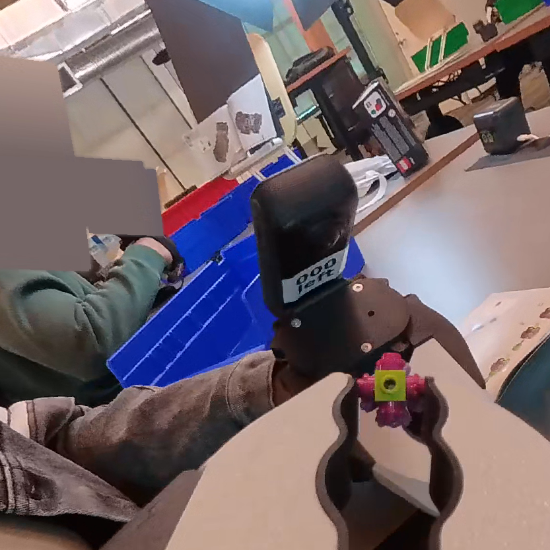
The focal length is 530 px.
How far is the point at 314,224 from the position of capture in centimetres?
24.0

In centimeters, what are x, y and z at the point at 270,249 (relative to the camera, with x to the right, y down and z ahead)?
(0.1, -0.8, 24.9)

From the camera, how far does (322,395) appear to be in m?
0.12

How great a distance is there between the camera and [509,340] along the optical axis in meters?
0.35

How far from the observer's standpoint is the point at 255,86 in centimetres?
138.8

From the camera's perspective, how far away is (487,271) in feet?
1.61

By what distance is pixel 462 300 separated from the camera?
1.523 ft

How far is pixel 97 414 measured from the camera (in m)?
0.45

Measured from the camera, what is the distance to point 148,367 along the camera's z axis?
2.093ft

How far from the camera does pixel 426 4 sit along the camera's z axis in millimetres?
2888
